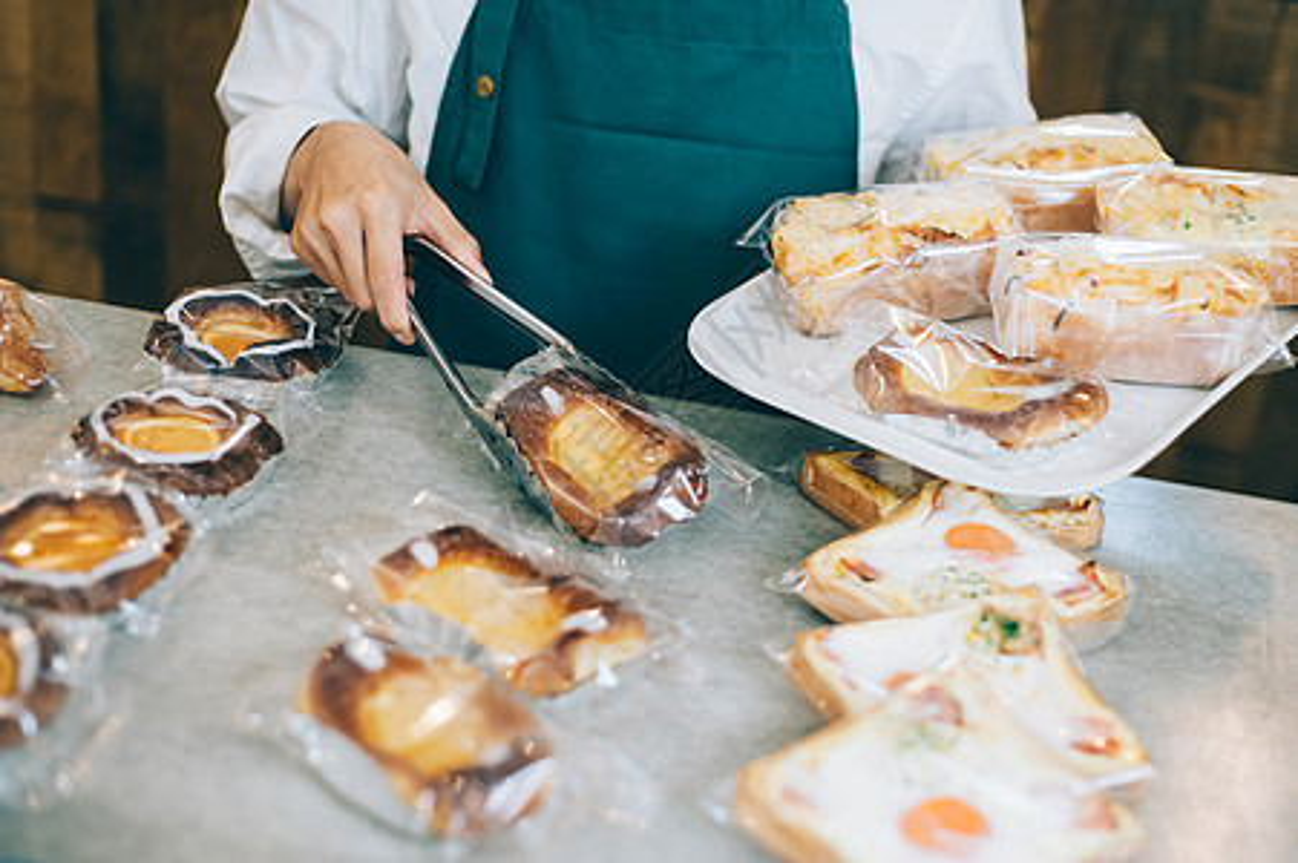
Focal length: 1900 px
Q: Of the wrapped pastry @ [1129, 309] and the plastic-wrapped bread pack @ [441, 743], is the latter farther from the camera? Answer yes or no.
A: no
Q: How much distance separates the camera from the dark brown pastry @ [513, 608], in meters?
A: 0.828 m
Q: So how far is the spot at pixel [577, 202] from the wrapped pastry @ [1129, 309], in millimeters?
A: 373 mm
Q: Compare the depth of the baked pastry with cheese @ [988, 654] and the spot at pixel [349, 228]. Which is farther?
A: the spot at pixel [349, 228]
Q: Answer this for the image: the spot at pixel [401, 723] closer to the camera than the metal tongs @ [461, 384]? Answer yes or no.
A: yes
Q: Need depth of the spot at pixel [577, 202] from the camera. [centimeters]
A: 118.7 cm
